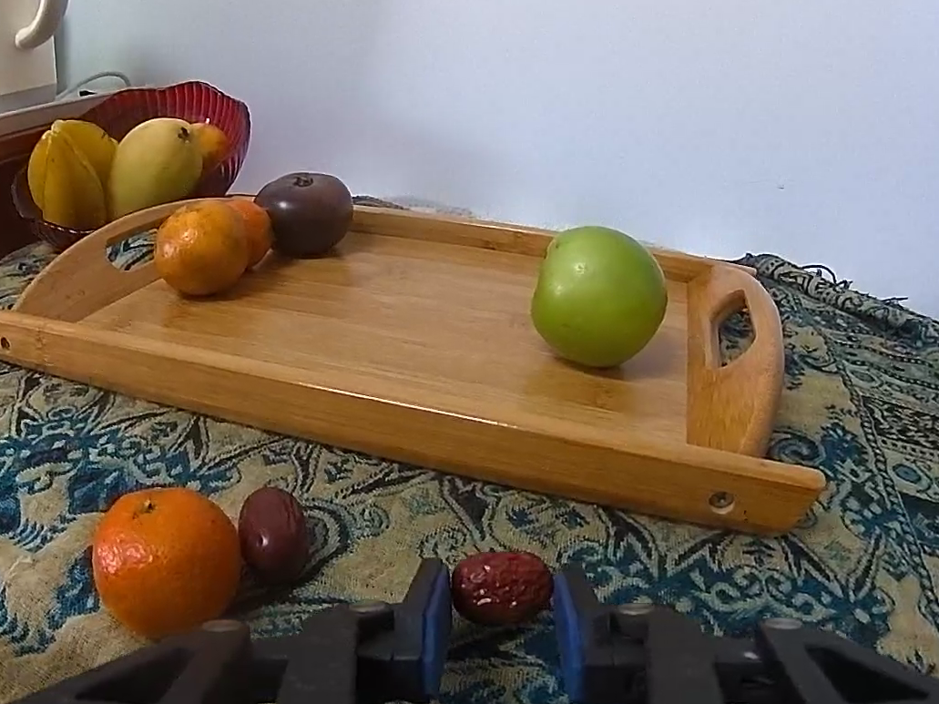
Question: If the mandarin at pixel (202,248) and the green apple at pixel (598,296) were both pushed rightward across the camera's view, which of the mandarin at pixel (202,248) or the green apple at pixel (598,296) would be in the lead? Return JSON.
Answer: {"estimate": "the green apple"}

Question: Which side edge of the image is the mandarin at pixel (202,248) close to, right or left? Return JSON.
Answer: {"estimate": "left"}

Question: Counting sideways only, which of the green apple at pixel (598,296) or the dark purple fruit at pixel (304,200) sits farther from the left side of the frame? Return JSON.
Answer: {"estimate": "the green apple"}

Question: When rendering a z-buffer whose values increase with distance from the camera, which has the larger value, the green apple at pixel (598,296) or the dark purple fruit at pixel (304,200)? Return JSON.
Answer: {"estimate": "the dark purple fruit"}

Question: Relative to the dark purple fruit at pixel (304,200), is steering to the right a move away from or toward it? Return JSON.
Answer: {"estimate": "away from"}

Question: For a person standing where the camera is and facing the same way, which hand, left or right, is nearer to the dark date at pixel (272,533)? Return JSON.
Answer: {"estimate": "left"}

